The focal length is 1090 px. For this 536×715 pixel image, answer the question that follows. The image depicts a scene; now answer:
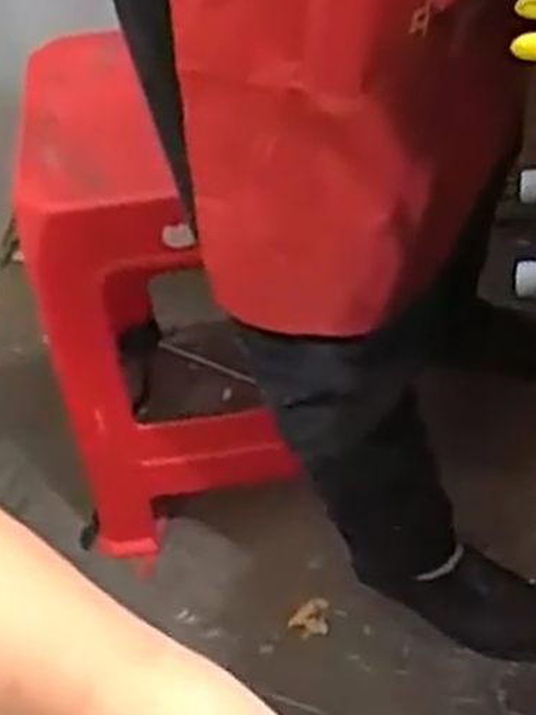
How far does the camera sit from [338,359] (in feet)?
2.954

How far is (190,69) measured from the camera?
0.718m

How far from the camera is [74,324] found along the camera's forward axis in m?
1.105

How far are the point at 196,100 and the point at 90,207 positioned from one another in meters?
0.326

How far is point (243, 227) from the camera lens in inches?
31.82

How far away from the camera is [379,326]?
865mm

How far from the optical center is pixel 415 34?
27.71 inches

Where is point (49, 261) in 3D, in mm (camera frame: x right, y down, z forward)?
(-200, -86, 1069)

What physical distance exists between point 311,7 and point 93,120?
458 millimetres

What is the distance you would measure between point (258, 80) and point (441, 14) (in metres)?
0.145

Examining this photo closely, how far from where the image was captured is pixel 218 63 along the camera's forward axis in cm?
71.4

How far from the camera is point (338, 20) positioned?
685mm

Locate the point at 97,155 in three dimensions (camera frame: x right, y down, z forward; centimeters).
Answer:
(-15.3, -18.2, 106.2)

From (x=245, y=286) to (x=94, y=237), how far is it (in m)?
0.234

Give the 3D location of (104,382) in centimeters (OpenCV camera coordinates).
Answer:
(-16.3, 2.8, 114.6)

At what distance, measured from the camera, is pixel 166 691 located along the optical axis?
25.2cm
